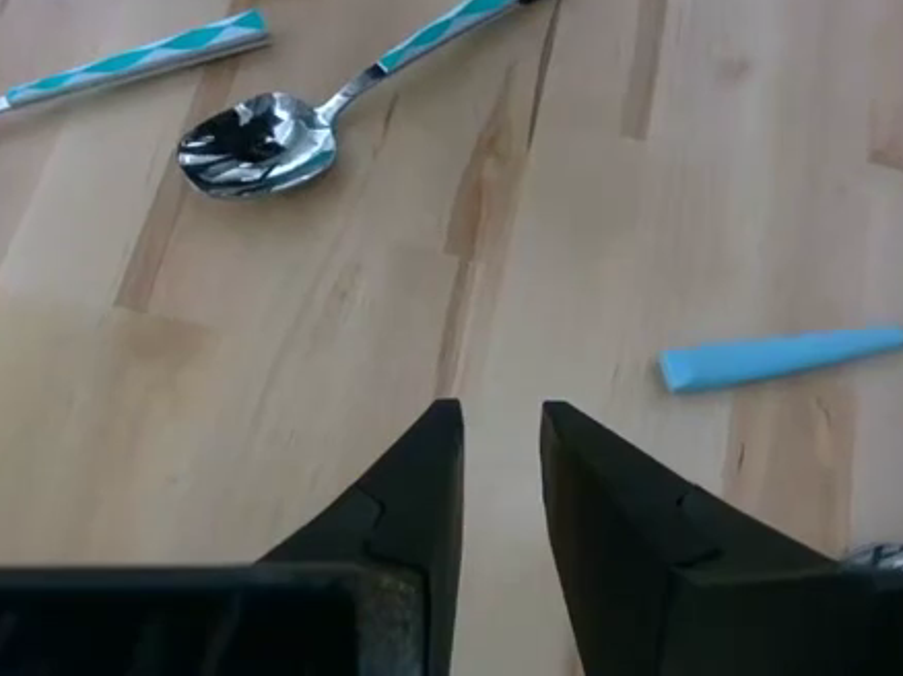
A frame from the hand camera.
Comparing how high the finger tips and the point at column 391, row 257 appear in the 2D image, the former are lower.
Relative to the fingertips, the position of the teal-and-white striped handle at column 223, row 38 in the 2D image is higher.
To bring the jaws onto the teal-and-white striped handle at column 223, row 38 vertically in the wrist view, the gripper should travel 6.7 cm up.
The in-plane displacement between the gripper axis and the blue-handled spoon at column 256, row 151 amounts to 7.5 cm to the left and 2.8 cm up.
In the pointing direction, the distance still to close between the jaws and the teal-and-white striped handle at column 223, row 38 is 17.8 cm.
